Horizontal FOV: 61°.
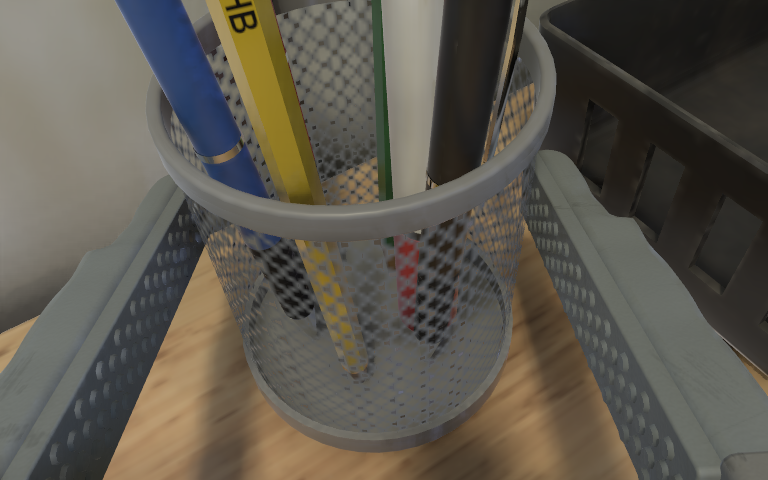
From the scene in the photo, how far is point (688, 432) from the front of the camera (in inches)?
3.21

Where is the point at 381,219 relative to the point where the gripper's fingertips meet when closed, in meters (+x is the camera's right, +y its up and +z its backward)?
(0.005, -0.009, 0.061)

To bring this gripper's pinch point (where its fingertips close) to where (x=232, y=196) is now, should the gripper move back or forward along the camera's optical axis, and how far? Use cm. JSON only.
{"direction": "back", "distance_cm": 5.8}

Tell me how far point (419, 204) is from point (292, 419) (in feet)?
0.315

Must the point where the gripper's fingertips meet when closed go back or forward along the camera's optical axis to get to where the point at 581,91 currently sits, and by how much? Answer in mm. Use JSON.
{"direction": "forward", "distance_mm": 28}

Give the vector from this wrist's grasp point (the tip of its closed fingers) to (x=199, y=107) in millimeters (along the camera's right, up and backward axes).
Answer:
(-30, 13, 45)

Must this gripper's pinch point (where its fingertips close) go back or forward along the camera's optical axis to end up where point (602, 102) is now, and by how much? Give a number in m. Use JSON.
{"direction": "forward", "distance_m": 0.022}

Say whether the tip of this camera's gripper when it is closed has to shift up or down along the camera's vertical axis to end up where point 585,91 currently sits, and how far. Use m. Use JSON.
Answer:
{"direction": "up", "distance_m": 0.032}

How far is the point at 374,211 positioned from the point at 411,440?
0.300ft

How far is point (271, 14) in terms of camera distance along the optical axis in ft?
0.271

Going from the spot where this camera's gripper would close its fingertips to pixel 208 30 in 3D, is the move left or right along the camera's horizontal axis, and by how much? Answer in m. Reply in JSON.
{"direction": "left", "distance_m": 0.034}

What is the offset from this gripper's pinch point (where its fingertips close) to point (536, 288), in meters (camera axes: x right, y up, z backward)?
(0.055, -0.028, -0.045)

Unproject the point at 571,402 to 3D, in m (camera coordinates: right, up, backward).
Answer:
(0.054, -0.047, -0.187)

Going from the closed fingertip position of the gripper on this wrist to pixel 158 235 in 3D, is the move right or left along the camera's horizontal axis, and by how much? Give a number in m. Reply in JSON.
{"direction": "left", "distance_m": 0.042}

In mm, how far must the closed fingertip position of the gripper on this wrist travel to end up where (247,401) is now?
74

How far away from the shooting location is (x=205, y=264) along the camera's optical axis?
0.745 ft

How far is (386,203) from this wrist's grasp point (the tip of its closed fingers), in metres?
0.062

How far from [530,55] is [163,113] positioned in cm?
7.6

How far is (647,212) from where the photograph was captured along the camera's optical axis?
22.6cm

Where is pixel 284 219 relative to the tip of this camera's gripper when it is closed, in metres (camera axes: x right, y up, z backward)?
(-0.011, -0.009, 0.060)
